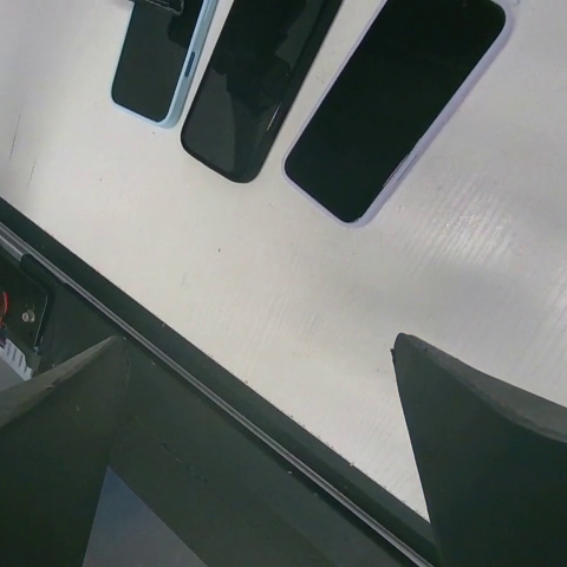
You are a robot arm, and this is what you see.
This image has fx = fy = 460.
| finger-to-phone @ (x=269, y=40) gap (mm) | 251 |
